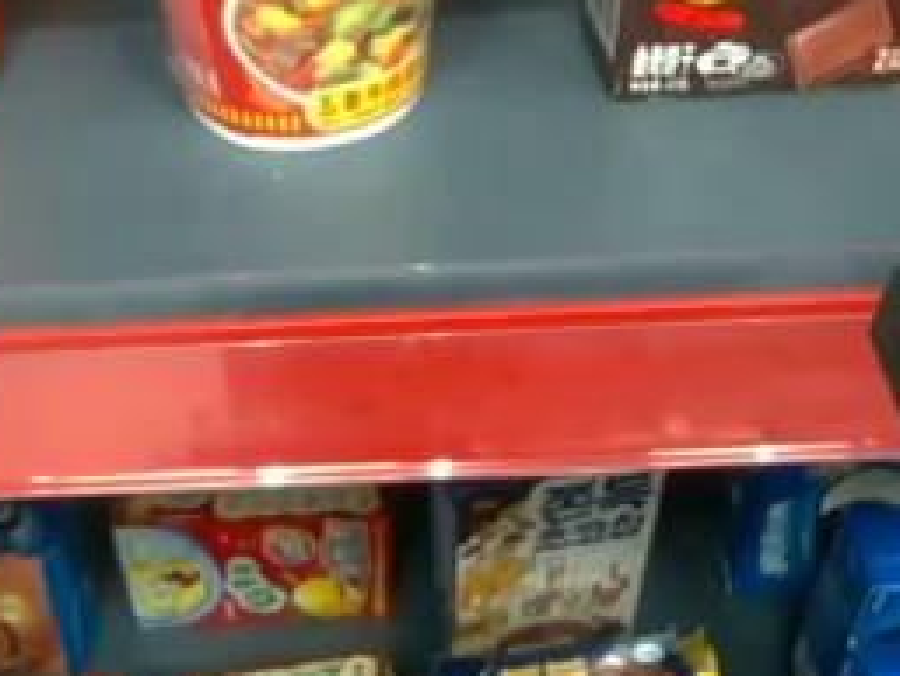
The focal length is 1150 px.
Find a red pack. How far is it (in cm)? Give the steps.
Position in the image: (236, 555)
Opposite edges: (121, 561), (390, 551)
Span in the image = √((390 − 121)² + (561 − 551)²) = 269 px
Physical span ≈ 15.7 cm
Distance = focal length × physical span ÷ span in the image = 1150 × 15.7 ÷ 269 = 67.1 cm
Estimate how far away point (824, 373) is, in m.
0.26
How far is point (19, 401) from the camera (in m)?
0.27
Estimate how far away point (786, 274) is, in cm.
26.5
